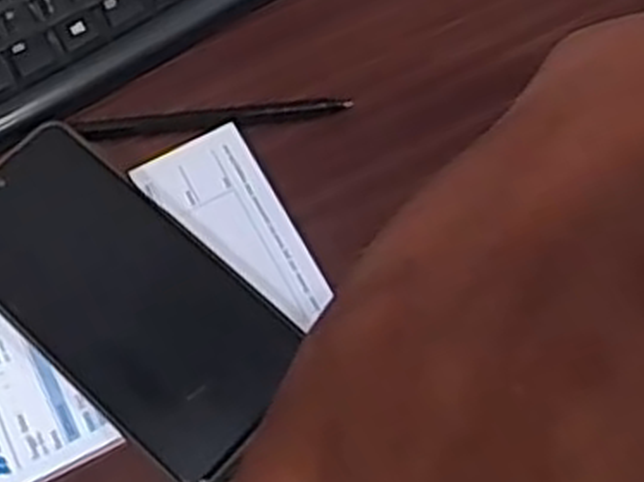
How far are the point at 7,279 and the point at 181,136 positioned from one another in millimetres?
101

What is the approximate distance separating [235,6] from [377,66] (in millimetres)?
74

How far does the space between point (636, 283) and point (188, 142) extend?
353mm

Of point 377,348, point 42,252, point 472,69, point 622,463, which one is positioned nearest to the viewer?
point 622,463

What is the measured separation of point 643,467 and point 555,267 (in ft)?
0.099

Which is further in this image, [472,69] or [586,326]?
[472,69]

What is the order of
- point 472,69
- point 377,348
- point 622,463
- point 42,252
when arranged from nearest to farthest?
point 622,463 → point 377,348 → point 42,252 → point 472,69

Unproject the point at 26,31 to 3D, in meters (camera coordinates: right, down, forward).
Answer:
(-0.137, -0.097, 0.464)

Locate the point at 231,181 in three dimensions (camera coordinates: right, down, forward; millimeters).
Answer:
(-40, -26, 448)

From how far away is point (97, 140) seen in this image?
0.457 m

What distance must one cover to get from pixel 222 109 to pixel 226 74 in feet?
0.067

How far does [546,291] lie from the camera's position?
5.01 inches

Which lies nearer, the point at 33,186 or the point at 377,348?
the point at 377,348

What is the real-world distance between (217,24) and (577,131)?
13.62 inches

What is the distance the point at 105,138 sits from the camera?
0.458 m

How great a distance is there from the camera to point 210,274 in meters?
0.419

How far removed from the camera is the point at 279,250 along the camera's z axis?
43.4cm

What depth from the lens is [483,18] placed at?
47.3cm

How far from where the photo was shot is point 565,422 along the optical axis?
0.114m

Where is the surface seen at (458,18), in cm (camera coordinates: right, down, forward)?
(6.4, -10.4, 47.5)

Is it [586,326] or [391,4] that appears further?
[391,4]

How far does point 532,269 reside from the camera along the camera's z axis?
0.132m

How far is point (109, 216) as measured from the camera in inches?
16.73
